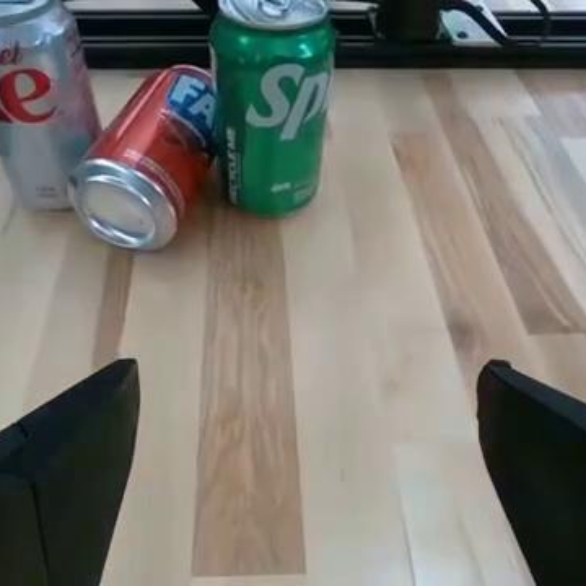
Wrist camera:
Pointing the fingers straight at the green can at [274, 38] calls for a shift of 0.5 cm left and 8.3 cm up.
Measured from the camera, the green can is 25.4 cm away.
